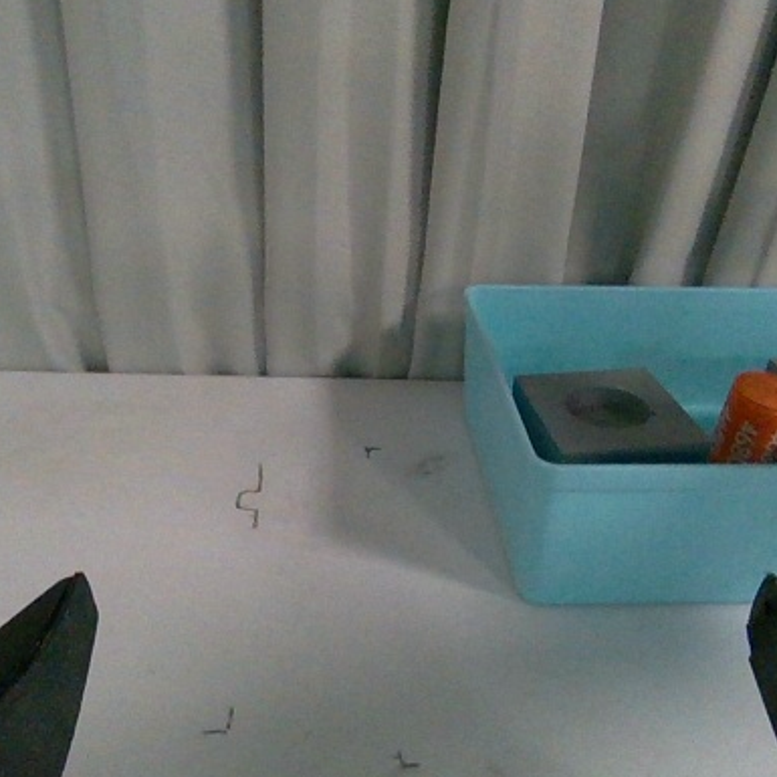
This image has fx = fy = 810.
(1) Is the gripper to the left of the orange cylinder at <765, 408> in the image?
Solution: Yes.
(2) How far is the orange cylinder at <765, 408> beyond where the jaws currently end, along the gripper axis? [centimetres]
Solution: 33
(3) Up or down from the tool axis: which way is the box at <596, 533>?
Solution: down
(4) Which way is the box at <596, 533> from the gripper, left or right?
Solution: right
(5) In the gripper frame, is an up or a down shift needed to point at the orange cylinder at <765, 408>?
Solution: down
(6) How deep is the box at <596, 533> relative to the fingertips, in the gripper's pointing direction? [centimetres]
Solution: 26
